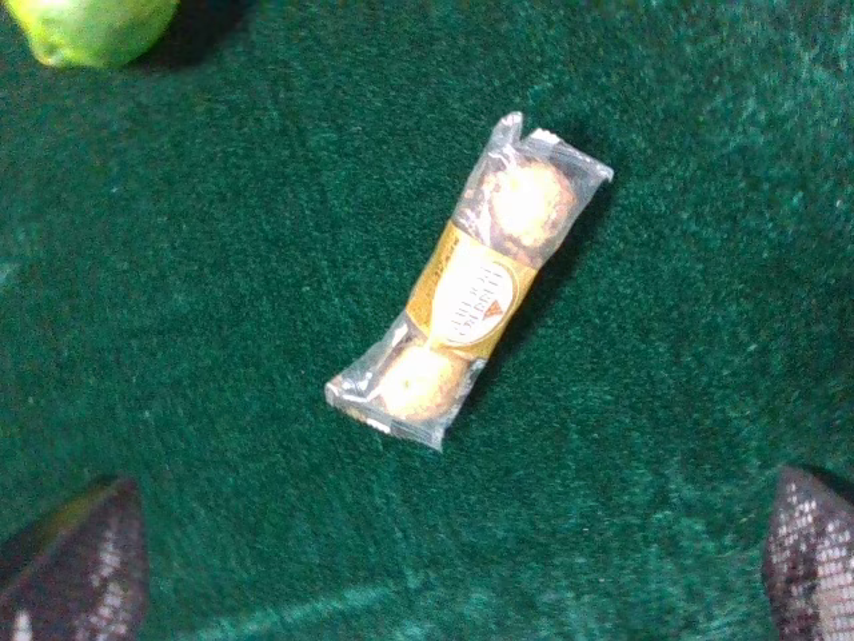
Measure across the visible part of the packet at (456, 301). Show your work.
Physical span ≈ 13.1 cm
Edges: (376, 428), (559, 139)
Span in pixels = sqrt((559 - 376)^2 + (428 - 139)^2) = 342 px
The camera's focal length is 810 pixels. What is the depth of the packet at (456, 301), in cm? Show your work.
Distance from the camera = focal length * physical span / span in pixels = 810 * 13.1 / 342 = 31.0 cm
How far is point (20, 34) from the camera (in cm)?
35.6
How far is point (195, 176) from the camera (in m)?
0.35
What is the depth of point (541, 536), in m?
0.34
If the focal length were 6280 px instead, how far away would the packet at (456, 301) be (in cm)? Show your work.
Distance from the camera = focal length * physical span / span in pixels = 6280 * 13.1 / 342 = 240.5 cm
